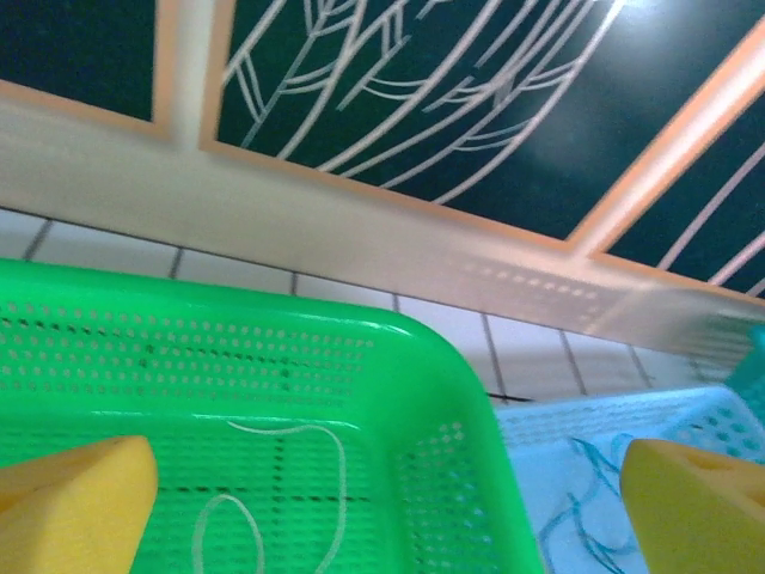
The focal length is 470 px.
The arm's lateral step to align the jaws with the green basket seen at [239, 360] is 90 millimetres left.
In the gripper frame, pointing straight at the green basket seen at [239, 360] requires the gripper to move down.
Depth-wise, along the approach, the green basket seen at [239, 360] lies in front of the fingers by 174 millimetres.
